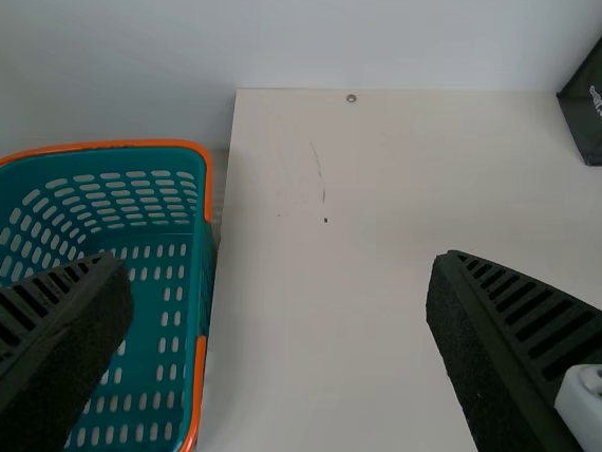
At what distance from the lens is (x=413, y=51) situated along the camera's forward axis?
0.55m

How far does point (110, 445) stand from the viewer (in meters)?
0.48

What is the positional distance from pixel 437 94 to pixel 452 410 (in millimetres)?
434

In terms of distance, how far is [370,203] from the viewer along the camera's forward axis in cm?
51.8

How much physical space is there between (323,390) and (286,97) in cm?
40.5

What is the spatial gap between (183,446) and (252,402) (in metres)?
0.10

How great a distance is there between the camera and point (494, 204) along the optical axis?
20.32 inches

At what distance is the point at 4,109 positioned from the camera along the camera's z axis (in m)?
0.59

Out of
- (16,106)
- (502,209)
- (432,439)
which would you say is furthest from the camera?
(16,106)

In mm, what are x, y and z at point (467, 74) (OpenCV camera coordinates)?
(240, -219, 587)

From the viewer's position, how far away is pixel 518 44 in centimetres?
54.2

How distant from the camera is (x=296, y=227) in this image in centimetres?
50.3

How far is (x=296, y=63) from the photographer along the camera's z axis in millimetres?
576

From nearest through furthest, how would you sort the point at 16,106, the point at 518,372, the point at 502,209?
1. the point at 518,372
2. the point at 502,209
3. the point at 16,106

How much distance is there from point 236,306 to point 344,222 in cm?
16.4

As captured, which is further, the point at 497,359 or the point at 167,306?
the point at 167,306

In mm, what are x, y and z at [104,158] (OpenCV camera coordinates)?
(-249, -85, 524)

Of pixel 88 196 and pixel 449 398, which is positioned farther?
pixel 88 196

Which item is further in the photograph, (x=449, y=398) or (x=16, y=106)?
(x=16, y=106)

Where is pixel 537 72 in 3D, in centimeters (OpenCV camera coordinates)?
(33.8, -22.0, 57.9)

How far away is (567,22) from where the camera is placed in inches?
20.16

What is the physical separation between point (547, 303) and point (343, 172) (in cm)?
46.5

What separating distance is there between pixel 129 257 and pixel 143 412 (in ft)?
0.76
